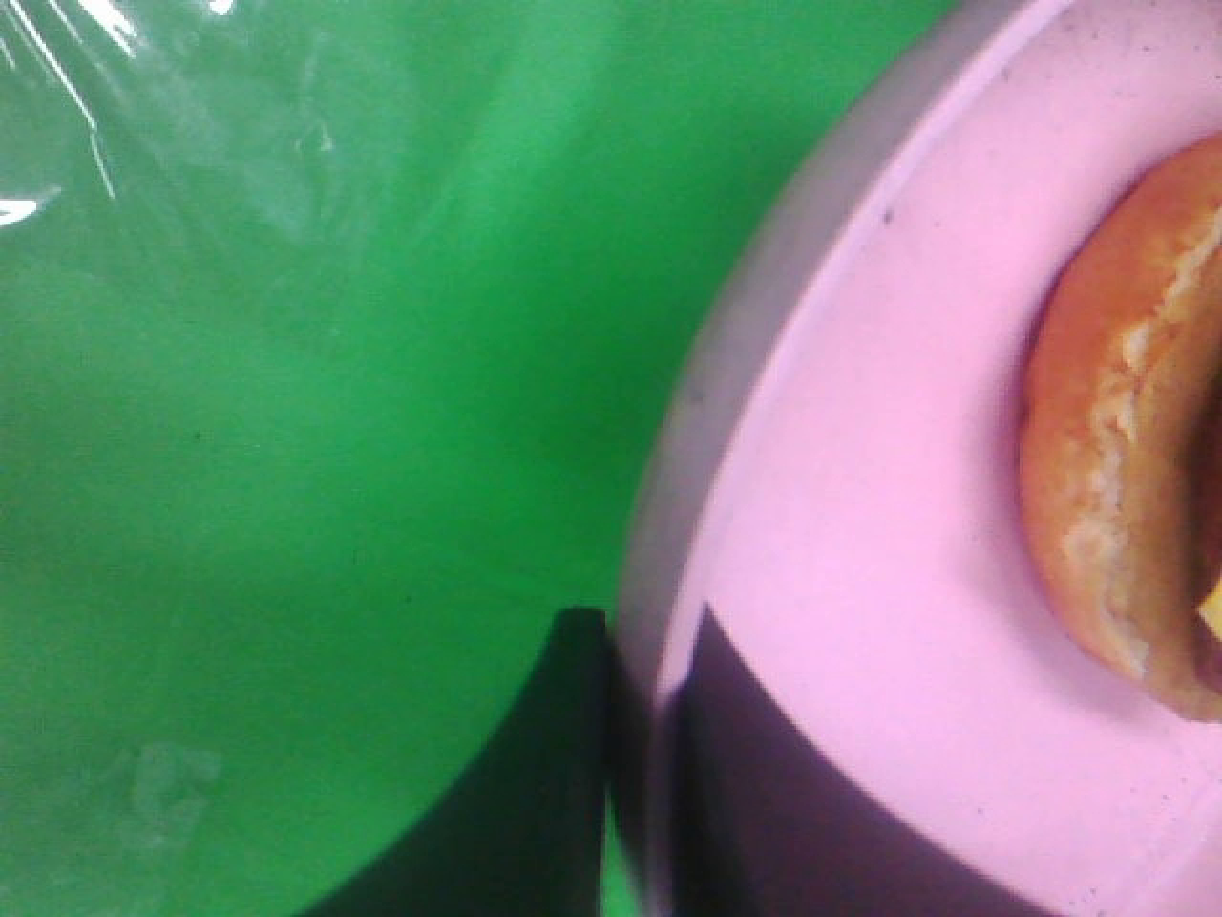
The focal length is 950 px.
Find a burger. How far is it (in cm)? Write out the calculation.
Location: (1117, 480)
Edge pixels: (1119, 199), (1119, 673)
Span in pixels = 673 − 199 = 474 px
Real span ≈ 7.3 cm
Distance = focal length × real span / span in pixels = 950 × 7.3 / 474 = 14.6 cm
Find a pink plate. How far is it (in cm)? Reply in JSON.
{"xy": [860, 480], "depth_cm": 13.4}
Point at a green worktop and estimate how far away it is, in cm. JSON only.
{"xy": [289, 480], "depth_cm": 19.5}
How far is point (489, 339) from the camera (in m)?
0.21
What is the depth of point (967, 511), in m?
0.15
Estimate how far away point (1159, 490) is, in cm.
14.3
